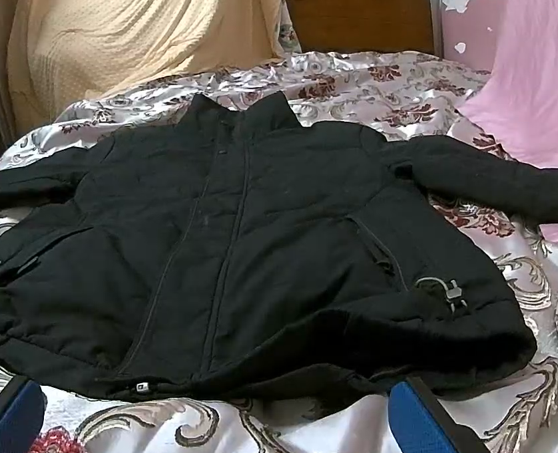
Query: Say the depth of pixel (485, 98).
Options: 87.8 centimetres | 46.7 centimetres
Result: 87.8 centimetres
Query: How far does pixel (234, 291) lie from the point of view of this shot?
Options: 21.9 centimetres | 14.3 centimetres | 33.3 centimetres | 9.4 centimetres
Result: 33.3 centimetres
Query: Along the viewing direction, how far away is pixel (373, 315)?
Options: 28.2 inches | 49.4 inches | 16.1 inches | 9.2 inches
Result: 9.2 inches
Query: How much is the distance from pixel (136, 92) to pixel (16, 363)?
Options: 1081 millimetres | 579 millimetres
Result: 1081 millimetres
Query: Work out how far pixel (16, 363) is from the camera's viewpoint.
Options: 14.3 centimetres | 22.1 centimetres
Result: 22.1 centimetres
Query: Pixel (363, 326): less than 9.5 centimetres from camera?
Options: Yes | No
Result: No
